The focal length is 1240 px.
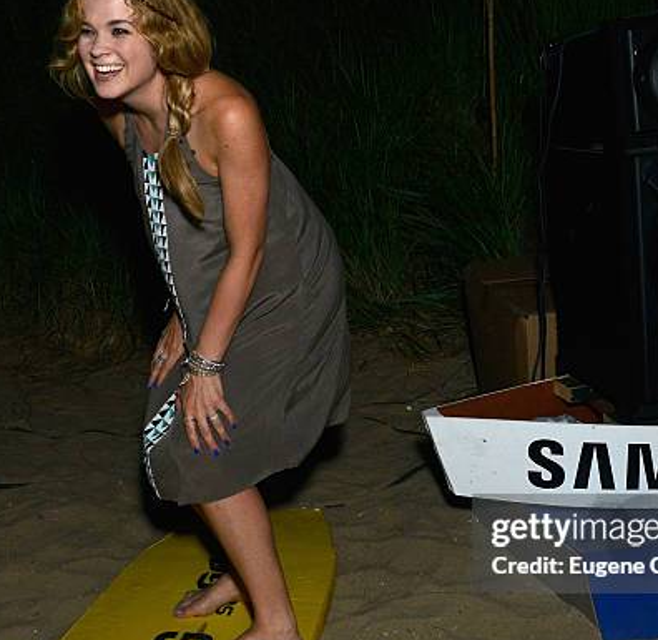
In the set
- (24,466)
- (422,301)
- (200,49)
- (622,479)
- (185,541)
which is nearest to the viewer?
(200,49)

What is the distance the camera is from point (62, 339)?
5.06m

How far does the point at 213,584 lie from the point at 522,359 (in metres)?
1.12

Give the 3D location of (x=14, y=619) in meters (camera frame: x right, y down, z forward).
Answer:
(-0.73, 0.69, 2.86)

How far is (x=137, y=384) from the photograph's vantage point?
459 centimetres

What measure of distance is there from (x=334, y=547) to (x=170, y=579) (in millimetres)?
414

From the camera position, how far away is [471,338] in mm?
3959

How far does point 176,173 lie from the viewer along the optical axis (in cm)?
217

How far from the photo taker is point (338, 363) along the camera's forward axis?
7.98 ft

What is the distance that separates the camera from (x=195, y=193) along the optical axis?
219 cm

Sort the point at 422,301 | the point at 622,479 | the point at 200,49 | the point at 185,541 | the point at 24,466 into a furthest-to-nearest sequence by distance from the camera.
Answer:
the point at 422,301
the point at 24,466
the point at 185,541
the point at 622,479
the point at 200,49

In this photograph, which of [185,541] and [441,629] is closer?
[441,629]

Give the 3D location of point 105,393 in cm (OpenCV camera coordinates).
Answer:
(-81, 27, 454)

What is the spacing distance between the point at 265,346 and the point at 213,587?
75 centimetres

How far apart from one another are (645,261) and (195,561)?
4.27 feet

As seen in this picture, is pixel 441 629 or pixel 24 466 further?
pixel 24 466

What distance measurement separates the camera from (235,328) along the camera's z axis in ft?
7.36

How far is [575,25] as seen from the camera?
4931 mm

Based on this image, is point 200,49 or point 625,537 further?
point 625,537

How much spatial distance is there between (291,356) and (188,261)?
10.3 inches

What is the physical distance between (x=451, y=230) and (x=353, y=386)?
2.49 ft

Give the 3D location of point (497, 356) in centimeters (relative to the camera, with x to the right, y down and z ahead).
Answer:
(50, 11, 364)

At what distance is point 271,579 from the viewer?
243 centimetres
